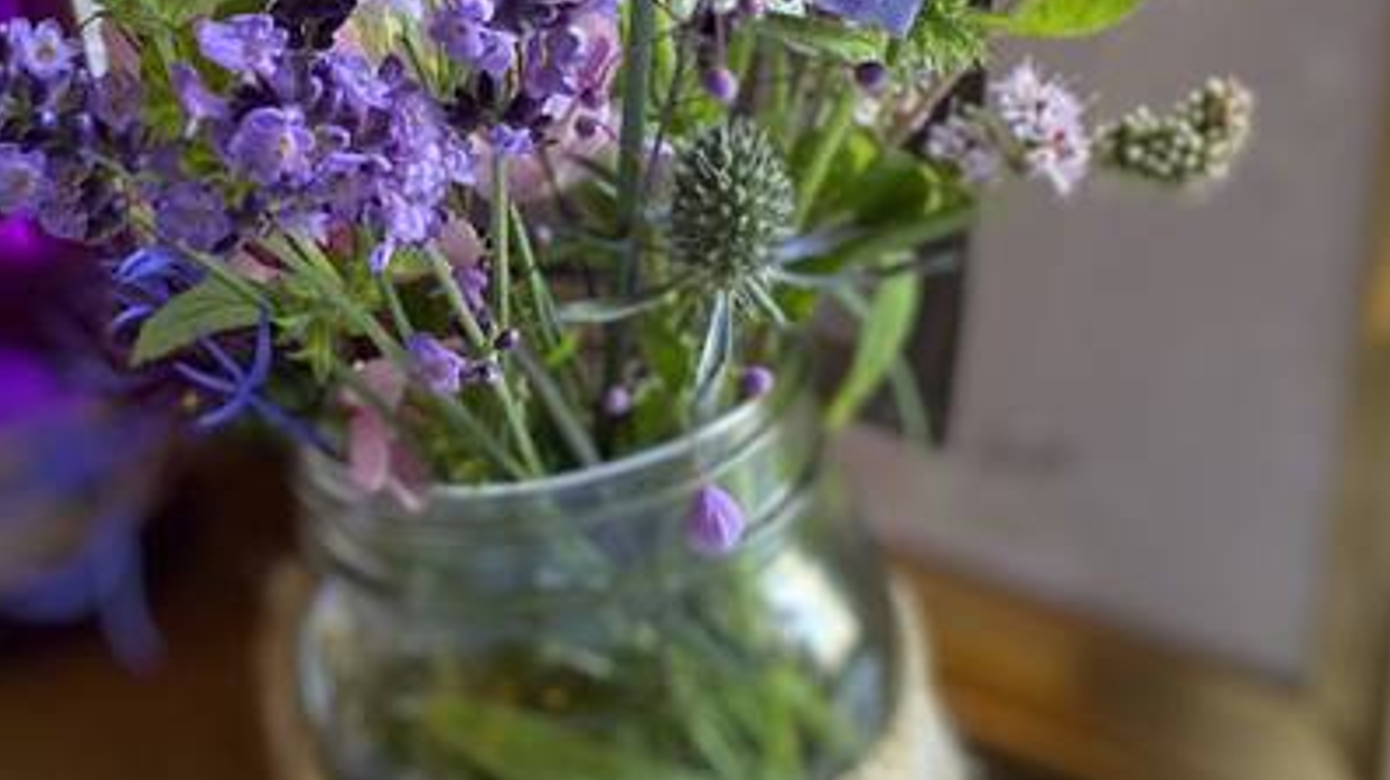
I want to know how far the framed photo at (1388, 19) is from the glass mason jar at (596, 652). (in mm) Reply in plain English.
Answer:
145 mm or so.
